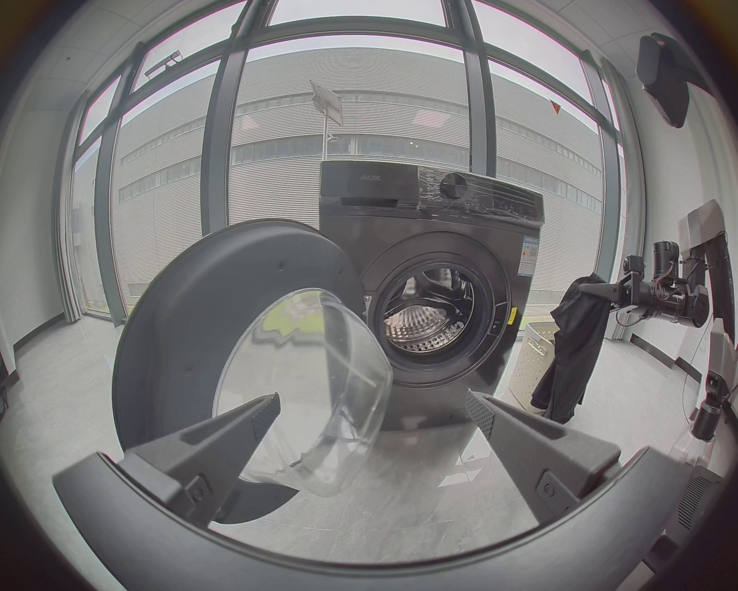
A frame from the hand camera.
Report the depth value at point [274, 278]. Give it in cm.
19.5cm.
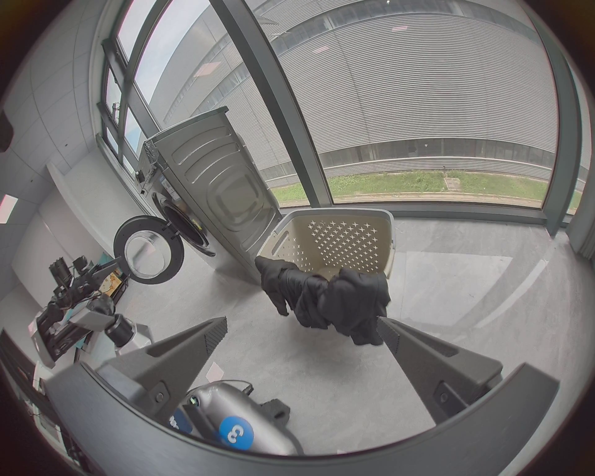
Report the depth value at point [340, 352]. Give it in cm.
49.8cm.
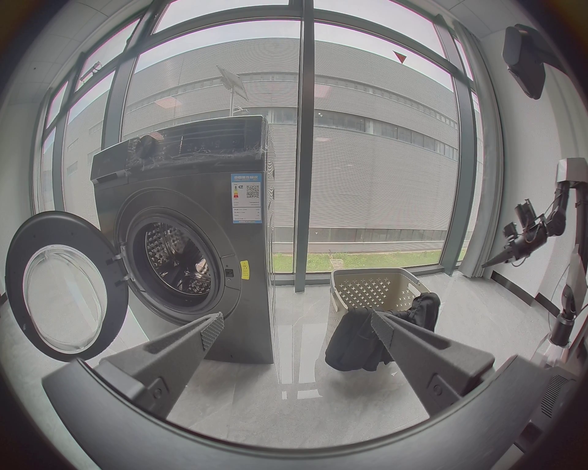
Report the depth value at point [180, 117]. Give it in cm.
76.8cm.
